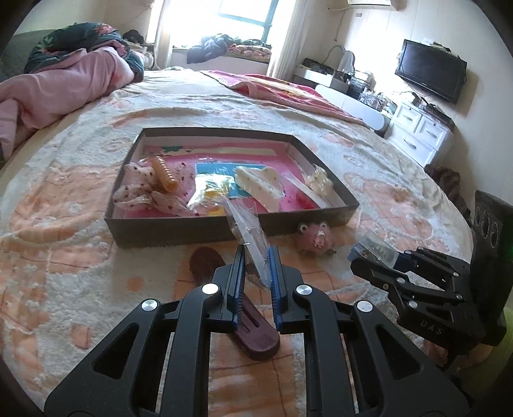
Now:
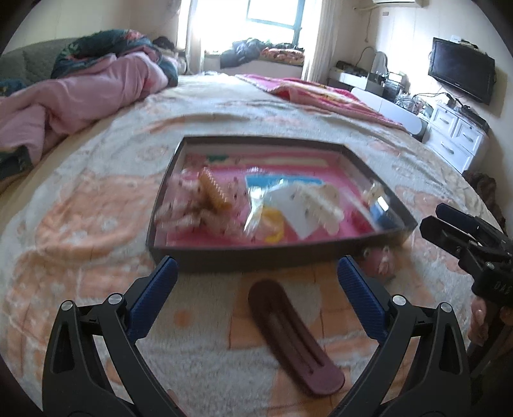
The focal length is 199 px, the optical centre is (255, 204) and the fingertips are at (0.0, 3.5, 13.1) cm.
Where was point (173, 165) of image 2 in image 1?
[131, 154]
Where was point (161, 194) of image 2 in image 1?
[119, 178]
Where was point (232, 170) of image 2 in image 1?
[184, 158]
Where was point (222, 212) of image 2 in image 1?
[170, 191]
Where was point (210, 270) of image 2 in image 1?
[159, 241]
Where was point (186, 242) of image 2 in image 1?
[139, 216]
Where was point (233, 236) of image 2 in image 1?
[180, 212]
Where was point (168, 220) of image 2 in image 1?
[124, 199]
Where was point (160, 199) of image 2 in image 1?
[118, 182]
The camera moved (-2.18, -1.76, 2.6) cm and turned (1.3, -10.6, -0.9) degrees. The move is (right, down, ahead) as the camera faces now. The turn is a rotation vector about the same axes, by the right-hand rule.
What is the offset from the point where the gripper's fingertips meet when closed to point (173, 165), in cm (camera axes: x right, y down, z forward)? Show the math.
Match in image 1: (131, 154)
Lens distortion: too large to triangulate
Depth ≈ 23.6 cm
Right of the camera ≈ -10.6 cm
Down from the camera ≈ -5.1 cm
Offset = (right, down, depth) - fingertips = (-10.6, -5.1, 23.6) - (0.0, 3.5, 13.1) = (-10.6, -8.6, 10.5) cm
Between the fingers? no
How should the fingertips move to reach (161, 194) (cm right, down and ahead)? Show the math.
Match in image 1: (119, 178)
Lens distortion: too large to triangulate
Depth ≈ 18.1 cm
Right of the camera ≈ -9.4 cm
Down from the camera ≈ -1.1 cm
Offset = (right, down, depth) - fingertips = (-9.4, -1.1, 18.1) - (0.0, 3.5, 13.1) = (-9.4, -4.6, 5.0) cm
Between the fingers? no
